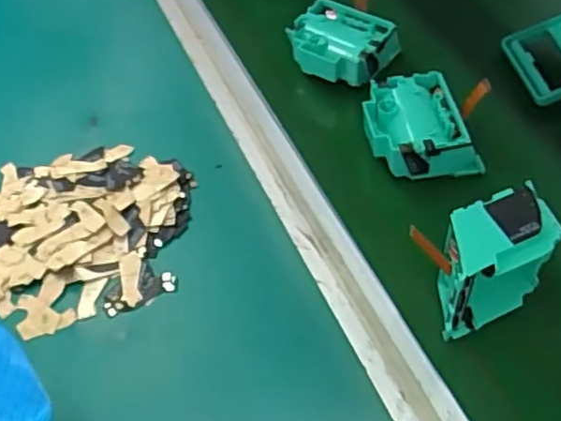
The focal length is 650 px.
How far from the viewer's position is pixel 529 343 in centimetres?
39.3

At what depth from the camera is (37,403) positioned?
30.8cm

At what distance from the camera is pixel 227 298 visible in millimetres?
419

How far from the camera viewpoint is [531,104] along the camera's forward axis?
520 millimetres

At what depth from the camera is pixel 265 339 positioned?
400mm

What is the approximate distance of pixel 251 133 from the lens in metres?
0.50

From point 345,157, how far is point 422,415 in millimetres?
214

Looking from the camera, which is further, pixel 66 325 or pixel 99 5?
pixel 99 5

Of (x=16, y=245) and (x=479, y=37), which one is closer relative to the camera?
(x=16, y=245)

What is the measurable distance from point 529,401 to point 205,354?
191mm

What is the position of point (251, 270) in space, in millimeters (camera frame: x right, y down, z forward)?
(-19, 40, 430)

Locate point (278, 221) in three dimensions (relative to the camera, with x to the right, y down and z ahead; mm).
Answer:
(-1, 8, 451)

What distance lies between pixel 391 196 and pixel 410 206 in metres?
0.02

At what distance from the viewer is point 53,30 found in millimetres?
654

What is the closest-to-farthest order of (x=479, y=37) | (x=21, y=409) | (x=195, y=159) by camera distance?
(x=21, y=409)
(x=195, y=159)
(x=479, y=37)

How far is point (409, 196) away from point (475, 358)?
0.13m

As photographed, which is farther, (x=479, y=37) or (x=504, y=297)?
(x=479, y=37)

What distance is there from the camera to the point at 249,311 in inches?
16.23

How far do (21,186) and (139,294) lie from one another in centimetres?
13.9

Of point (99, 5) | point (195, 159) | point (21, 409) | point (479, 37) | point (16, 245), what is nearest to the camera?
point (21, 409)

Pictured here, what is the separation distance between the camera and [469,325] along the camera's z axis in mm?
395

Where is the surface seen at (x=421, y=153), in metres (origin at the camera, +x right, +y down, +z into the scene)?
(0.097, -0.039, 0.440)

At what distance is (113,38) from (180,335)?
350 mm
